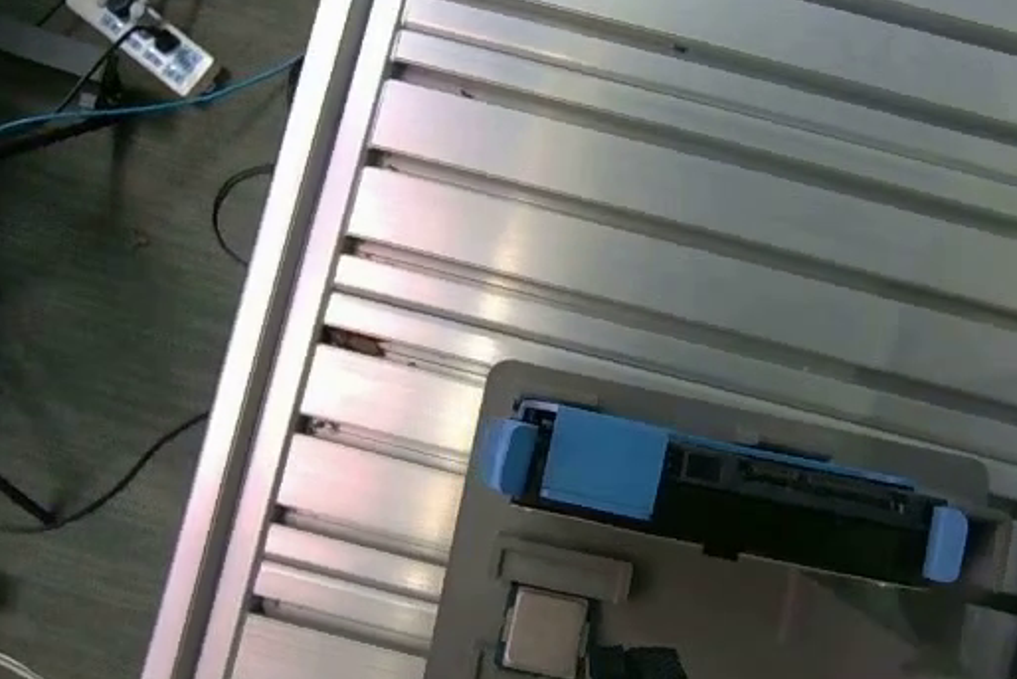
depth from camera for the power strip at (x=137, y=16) 116.4 cm.
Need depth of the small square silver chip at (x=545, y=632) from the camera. 31.8 cm.
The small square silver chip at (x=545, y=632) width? 3.2 cm.
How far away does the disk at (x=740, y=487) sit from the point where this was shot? 18.4 cm.
